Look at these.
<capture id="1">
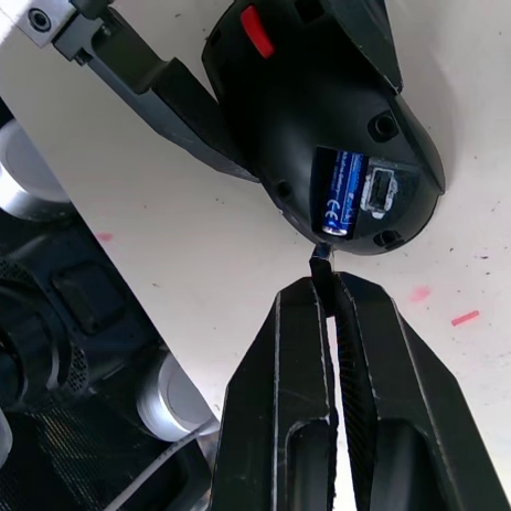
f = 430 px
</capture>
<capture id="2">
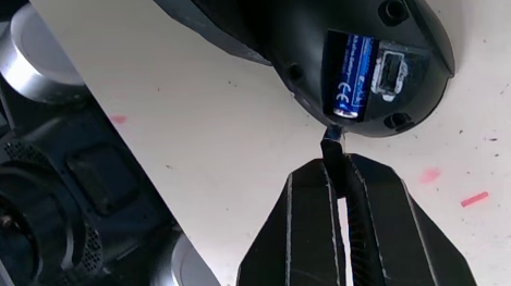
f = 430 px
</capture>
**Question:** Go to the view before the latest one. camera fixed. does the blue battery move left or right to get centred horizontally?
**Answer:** left

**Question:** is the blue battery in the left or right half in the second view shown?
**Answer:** right

